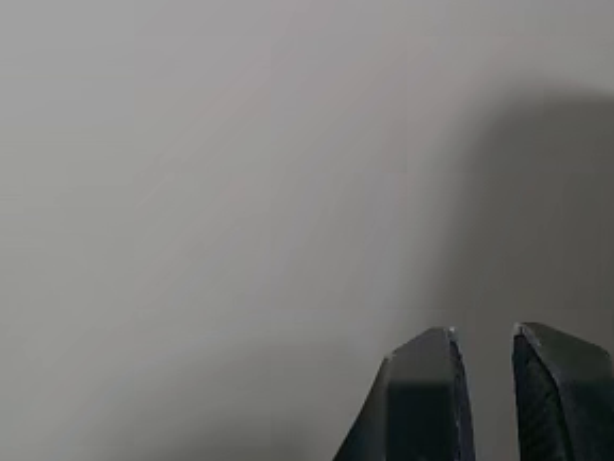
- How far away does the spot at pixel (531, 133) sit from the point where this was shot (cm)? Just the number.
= 15.9
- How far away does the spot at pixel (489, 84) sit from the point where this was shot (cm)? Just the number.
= 16.5
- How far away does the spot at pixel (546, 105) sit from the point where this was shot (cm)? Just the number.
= 16.2
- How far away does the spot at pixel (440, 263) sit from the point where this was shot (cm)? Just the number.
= 14.6
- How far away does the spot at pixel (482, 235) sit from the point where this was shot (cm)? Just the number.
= 14.8
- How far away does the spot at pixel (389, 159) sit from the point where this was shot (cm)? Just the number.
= 15.7
